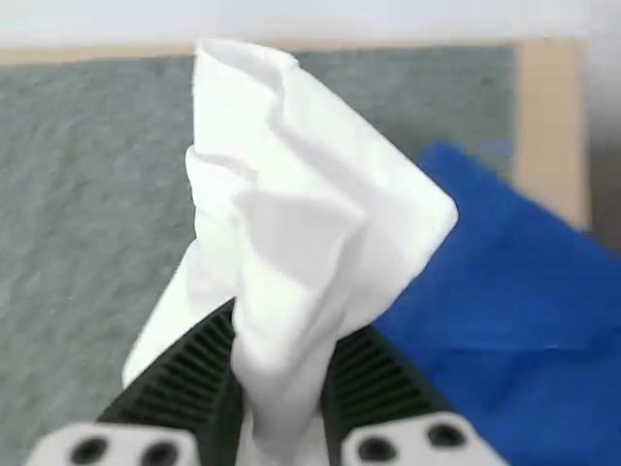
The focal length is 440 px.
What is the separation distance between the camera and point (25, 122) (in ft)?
1.134

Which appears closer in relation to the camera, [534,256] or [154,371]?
[154,371]

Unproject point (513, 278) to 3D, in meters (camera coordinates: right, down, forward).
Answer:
(0.122, 0.030, 0.259)

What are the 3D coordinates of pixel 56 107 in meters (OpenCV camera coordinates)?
(-0.191, -0.092, 0.341)

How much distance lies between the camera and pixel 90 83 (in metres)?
0.336

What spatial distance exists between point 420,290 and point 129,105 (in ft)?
0.787

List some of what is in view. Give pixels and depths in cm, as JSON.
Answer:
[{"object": "blue shirt", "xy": [504, 282], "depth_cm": 26.0}]

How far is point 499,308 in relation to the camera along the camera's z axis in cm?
25.6

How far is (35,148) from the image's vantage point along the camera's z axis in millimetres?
337

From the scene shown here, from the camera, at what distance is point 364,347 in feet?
0.325

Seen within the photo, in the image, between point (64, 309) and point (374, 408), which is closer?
point (374, 408)

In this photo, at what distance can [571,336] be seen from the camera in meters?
0.243

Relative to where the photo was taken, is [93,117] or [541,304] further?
[93,117]

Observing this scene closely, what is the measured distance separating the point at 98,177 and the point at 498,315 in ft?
0.909

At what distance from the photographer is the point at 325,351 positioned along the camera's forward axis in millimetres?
100

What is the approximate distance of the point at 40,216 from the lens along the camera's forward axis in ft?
1.052

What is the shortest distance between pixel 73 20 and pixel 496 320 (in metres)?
0.380

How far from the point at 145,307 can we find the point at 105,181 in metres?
0.097
